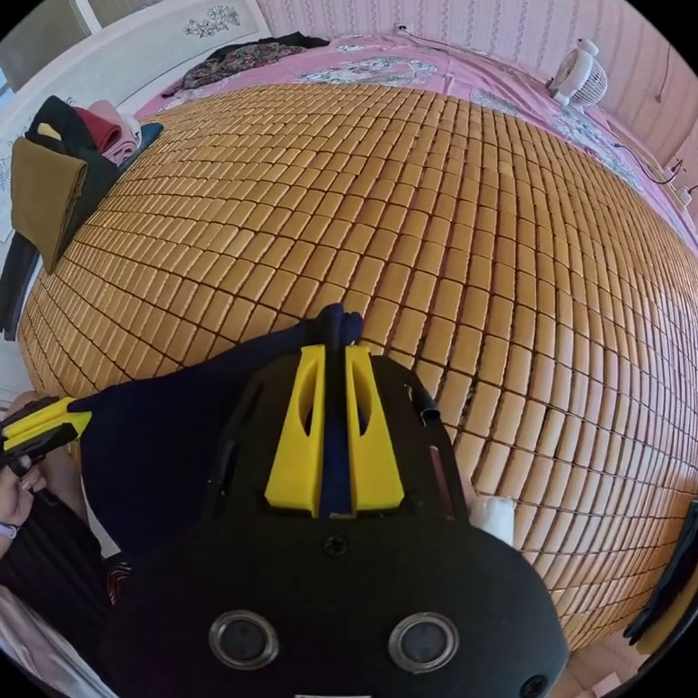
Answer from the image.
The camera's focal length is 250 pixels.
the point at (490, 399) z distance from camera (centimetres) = 17.3
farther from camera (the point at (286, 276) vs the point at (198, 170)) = point at (198, 170)
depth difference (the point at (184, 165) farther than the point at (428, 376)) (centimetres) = 11.0
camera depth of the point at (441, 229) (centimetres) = 22.2
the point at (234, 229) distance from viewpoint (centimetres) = 23.7
